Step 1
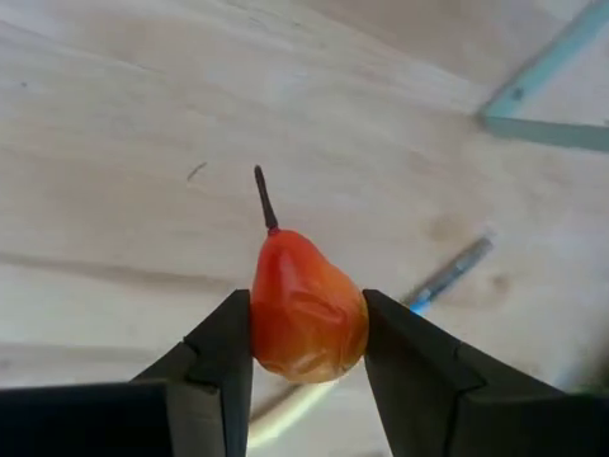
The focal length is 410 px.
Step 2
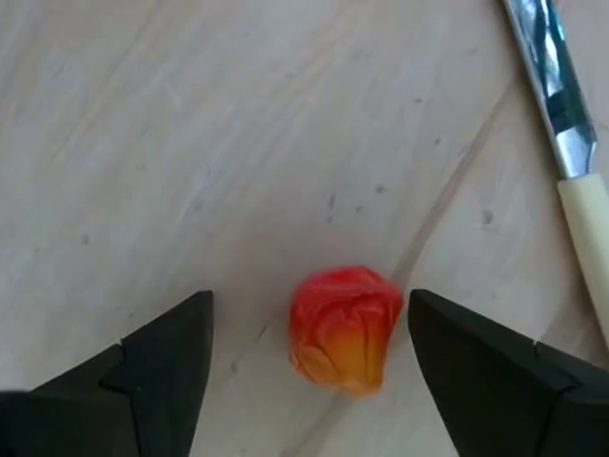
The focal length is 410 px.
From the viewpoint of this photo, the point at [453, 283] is 11.9 centimetres away.
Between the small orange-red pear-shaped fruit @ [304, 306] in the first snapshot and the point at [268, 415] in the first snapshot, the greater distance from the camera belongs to the point at [268, 415] in the first snapshot.
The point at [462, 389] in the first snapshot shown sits 6.1 centimetres from the camera.
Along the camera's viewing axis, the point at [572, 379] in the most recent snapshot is 6.4 centimetres out.
